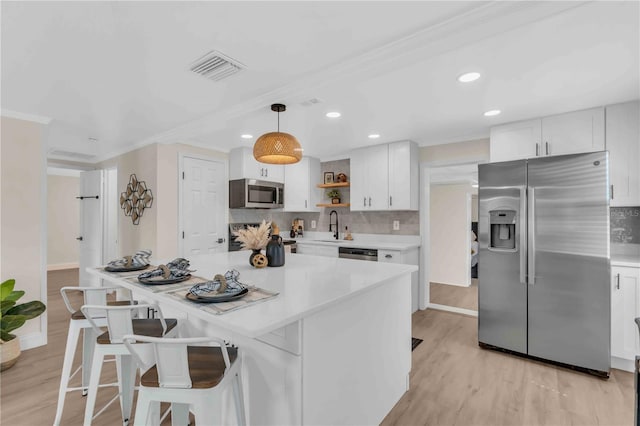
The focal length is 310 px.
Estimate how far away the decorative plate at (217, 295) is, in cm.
136.7
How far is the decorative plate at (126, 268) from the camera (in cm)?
205.5
